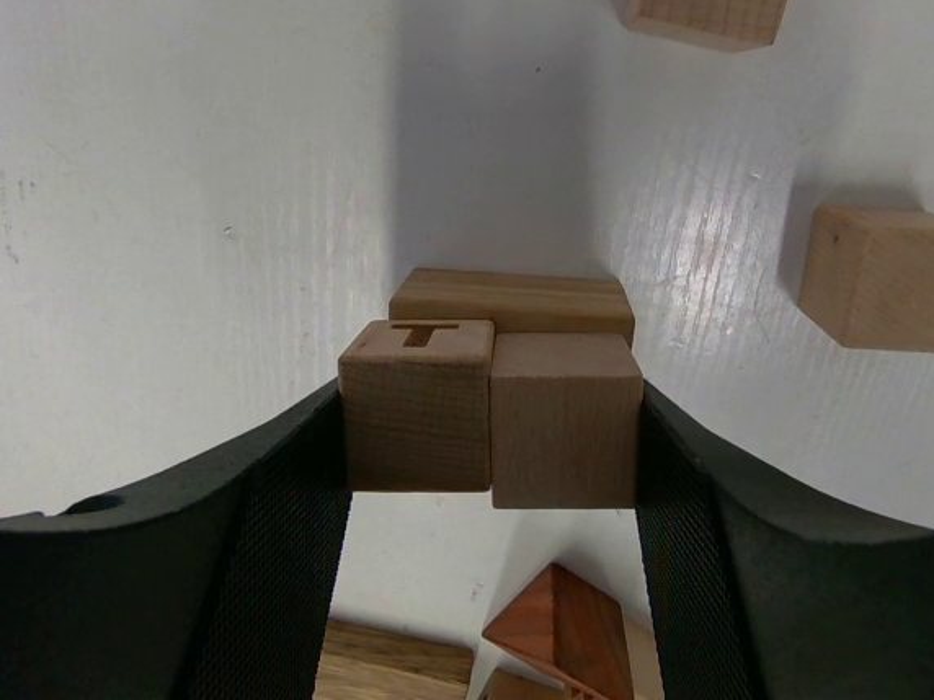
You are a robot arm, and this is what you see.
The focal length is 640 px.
If the arm jogs its gripper a bit to the right in the camera image, does that move it toward or away from the tan cube near (893, 276)?
toward

Coming at the tan cube near (893, 276) from the side opposite the gripper: is that from the right or left in the image?
right

